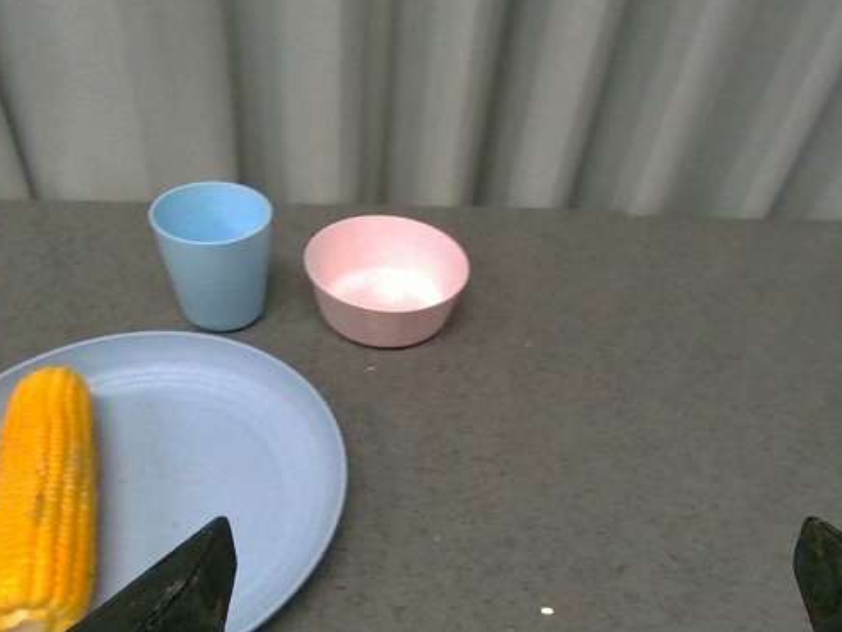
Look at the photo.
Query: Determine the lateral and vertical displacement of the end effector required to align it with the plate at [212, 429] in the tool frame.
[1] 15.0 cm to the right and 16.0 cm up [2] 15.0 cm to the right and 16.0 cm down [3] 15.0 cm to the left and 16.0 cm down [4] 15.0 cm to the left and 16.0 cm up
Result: 3
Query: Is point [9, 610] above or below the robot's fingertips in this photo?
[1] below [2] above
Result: 1
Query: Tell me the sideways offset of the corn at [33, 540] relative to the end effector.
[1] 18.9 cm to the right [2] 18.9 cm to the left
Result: 2
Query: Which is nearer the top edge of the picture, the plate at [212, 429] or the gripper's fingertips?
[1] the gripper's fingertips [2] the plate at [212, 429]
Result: 2
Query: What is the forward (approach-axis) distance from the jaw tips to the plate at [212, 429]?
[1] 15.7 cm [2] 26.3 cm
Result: 2
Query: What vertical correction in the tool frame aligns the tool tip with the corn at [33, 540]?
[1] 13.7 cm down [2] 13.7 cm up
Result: 1
